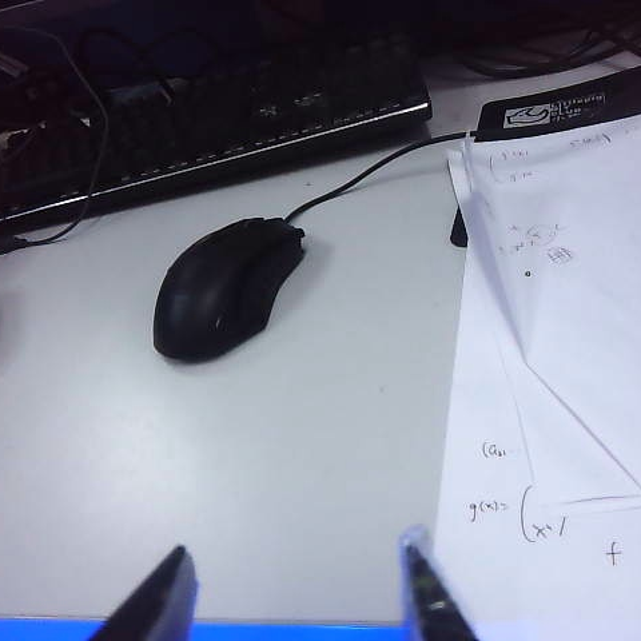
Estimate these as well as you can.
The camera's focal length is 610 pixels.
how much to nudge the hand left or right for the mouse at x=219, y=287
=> 2.7 in to the left.
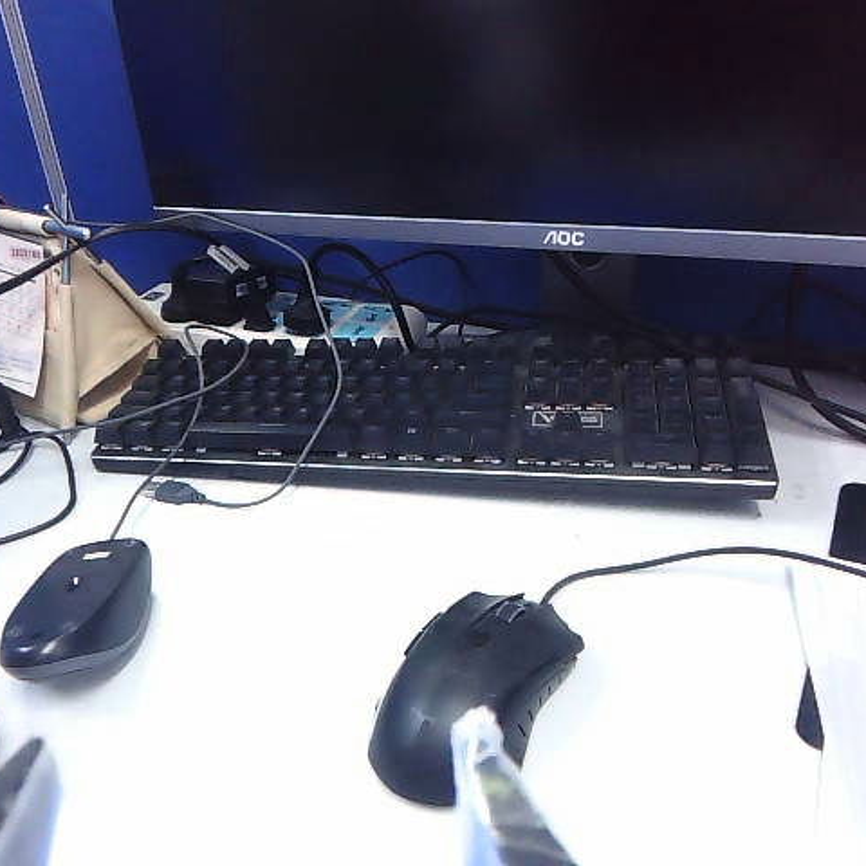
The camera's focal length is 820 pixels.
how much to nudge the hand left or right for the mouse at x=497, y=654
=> 3.0 in to the right.
